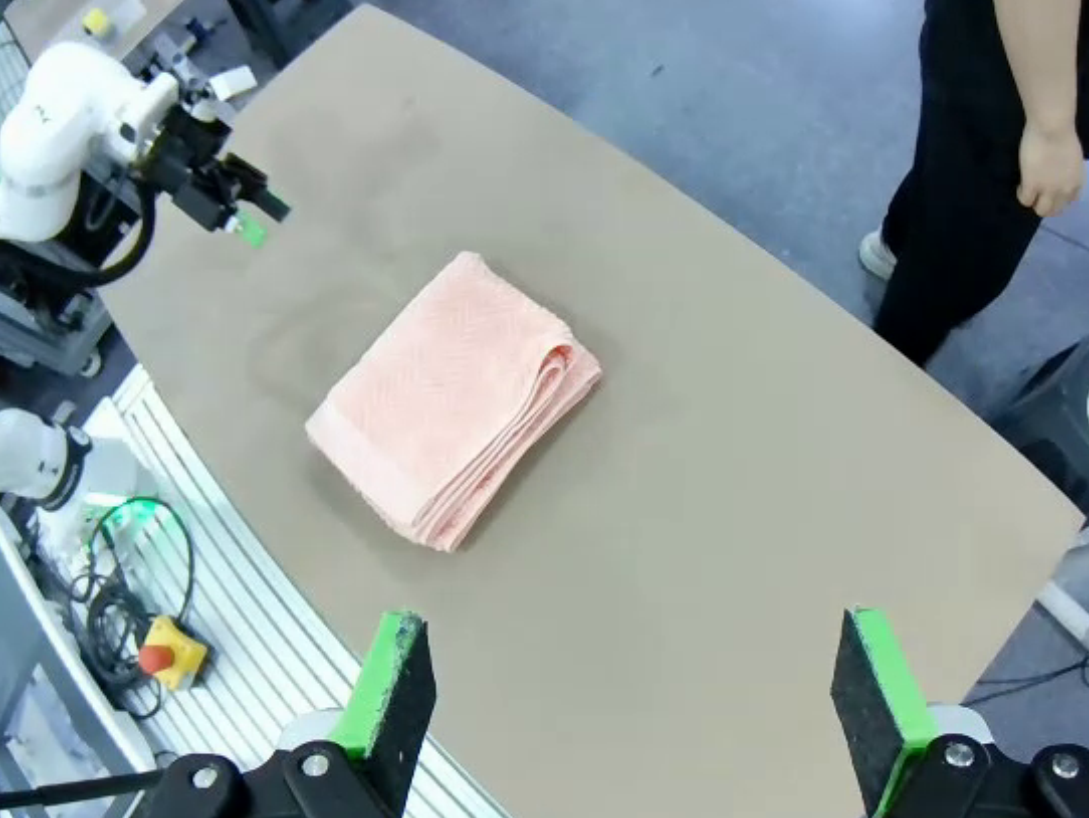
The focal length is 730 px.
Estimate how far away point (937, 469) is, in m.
0.669
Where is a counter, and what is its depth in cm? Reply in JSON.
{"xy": [764, 487], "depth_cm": 68.7}
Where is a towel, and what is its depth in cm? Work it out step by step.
Position in the image: (455, 398)
Edge pixels: (366, 501), (536, 302)
Apparent size = √((536 − 366)² + (501 − 302)²) = 262 px
Actual size ≈ 25.2 cm
Distance from the camera = focal length × actual size ÷ apparent size = 730 × 25.2 ÷ 262 = 70.2 cm
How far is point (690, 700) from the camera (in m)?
0.646
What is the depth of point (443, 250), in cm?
80.2
